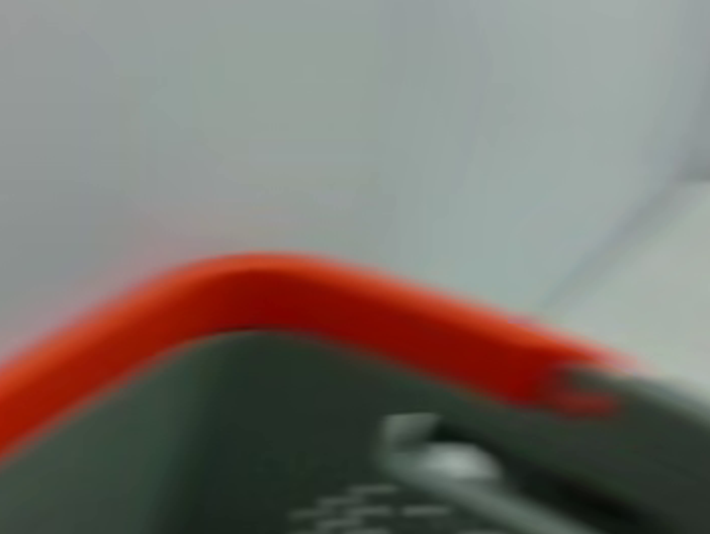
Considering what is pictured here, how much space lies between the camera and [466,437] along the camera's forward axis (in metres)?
0.375

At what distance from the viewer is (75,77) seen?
37.2 centimetres

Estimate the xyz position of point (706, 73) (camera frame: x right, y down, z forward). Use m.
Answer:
(0.219, -0.121, 0.807)

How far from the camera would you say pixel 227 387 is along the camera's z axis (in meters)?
0.408

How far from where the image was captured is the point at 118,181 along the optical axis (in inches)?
15.96

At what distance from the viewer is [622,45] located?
706 mm

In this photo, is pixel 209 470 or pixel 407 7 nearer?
pixel 209 470

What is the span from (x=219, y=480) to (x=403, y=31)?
20.3cm

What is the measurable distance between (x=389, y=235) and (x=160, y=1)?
202mm

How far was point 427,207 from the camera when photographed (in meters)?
0.585

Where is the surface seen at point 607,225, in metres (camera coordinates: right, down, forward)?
(0.155, -0.025, 0.783)

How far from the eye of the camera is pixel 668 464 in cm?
34.1

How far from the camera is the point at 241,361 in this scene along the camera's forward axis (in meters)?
0.403

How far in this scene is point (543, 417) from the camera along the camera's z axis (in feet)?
1.172

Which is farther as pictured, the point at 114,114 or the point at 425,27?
the point at 425,27

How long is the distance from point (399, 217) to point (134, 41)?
204 millimetres

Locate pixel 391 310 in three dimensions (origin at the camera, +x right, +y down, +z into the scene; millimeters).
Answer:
(11, 13, 375)

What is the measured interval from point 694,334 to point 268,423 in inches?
14.16

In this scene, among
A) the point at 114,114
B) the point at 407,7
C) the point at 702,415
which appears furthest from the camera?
the point at 407,7

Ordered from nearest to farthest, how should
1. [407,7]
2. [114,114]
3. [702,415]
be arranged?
[702,415] < [114,114] < [407,7]

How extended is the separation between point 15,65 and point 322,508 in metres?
0.178

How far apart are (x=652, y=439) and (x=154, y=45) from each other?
0.639 ft

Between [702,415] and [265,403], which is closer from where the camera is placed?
[702,415]
